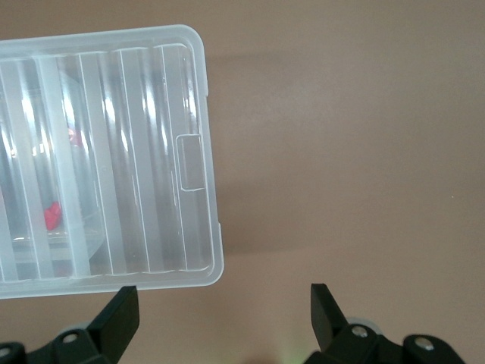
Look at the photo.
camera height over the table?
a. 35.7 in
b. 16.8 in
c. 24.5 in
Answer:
c
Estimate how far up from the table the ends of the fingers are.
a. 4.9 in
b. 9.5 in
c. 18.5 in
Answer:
c
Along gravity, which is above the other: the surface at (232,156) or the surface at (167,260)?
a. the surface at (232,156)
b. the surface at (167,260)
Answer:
b
